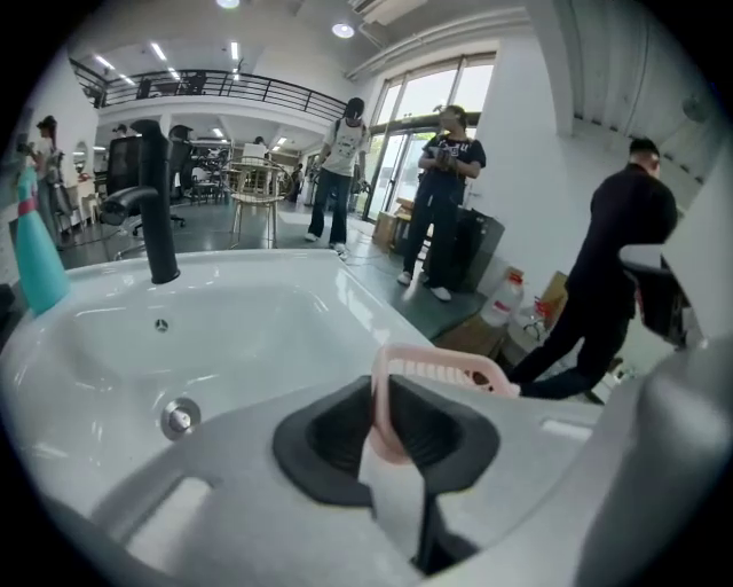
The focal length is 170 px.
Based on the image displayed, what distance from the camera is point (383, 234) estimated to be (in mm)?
2683

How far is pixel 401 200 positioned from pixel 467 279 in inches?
79.05

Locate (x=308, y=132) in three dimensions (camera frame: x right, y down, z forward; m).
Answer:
(-2.030, -4.913, 4.124)

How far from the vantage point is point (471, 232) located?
161.0 centimetres

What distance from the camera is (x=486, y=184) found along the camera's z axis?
201.8 centimetres

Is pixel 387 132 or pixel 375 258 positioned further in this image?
pixel 387 132

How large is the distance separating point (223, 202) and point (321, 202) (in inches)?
121.07

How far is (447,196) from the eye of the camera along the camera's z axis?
1.262 m

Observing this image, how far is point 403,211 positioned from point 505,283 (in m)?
2.014

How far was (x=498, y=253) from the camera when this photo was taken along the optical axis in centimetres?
207.0

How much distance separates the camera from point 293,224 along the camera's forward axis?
243.0cm

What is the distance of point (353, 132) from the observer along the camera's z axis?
4.581 ft

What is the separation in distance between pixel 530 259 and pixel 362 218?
385.2cm

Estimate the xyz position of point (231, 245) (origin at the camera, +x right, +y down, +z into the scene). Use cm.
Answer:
(-136.5, -41.7, 137.1)

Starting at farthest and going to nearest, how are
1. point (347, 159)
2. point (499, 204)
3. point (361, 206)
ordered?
point (361, 206) → point (499, 204) → point (347, 159)

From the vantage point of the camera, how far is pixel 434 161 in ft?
3.831

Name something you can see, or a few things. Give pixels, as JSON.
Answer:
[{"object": "dish", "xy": [448, 370]}]

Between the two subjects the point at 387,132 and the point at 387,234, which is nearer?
the point at 387,234
